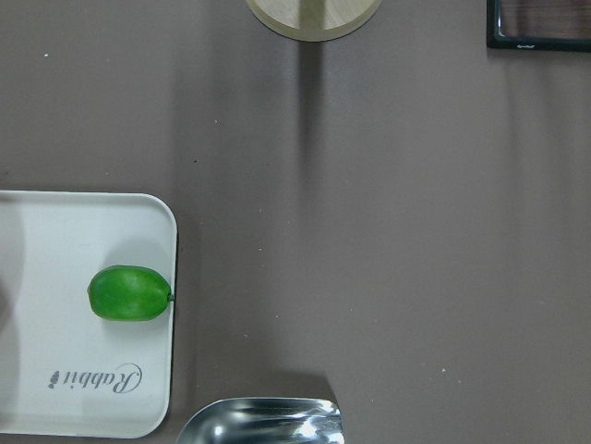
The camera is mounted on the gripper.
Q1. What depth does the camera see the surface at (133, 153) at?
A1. 0.414 m

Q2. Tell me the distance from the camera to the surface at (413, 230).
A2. 0.405 m

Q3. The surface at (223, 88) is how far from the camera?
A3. 0.417 m

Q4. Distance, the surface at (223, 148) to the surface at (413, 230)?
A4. 0.198 m

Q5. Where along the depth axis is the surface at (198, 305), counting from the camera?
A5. 0.404 m

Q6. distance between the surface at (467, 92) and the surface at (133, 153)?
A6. 0.329 m

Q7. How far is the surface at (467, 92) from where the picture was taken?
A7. 0.413 m

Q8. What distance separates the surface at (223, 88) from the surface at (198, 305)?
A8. 0.211 m

